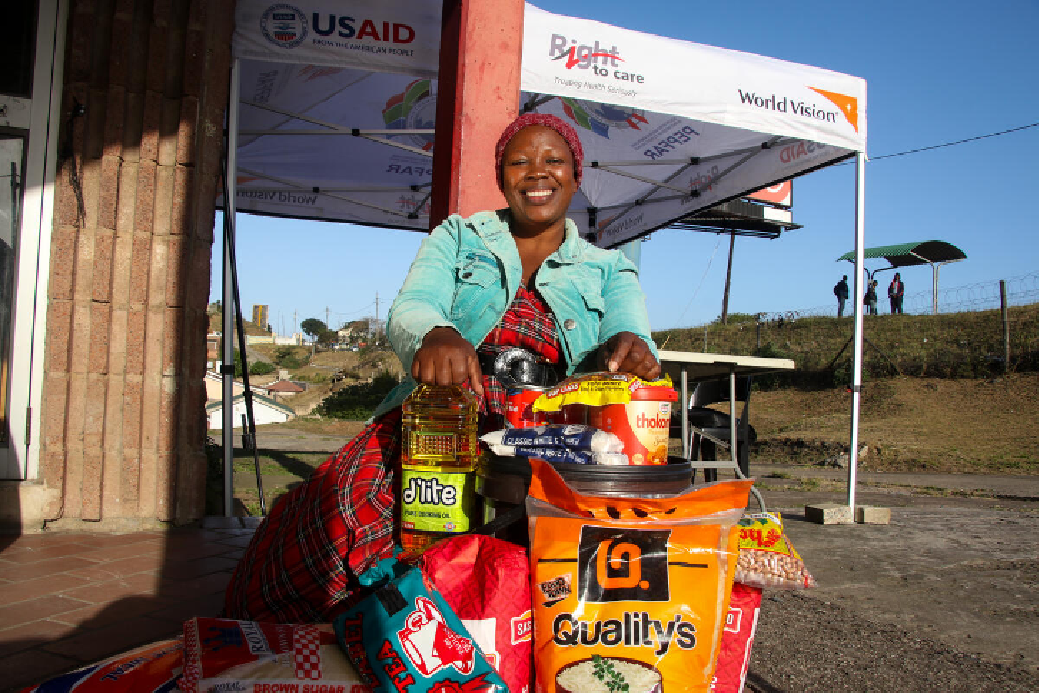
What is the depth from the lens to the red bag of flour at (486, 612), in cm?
144.0
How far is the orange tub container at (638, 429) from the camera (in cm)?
162.4
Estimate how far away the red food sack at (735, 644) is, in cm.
147.9
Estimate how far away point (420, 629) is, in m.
1.375
